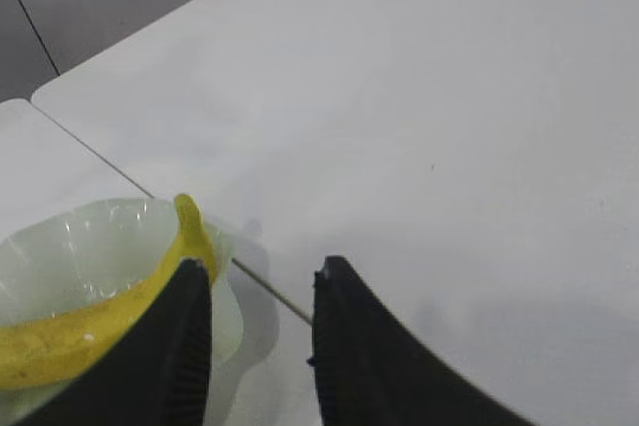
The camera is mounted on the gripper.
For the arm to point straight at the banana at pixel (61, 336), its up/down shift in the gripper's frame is 19.6cm down.
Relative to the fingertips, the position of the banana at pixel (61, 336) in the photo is lower.
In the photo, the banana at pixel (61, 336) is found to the left of the gripper.
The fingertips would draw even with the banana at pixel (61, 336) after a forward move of 20.5cm.
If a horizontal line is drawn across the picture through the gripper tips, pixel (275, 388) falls below it.
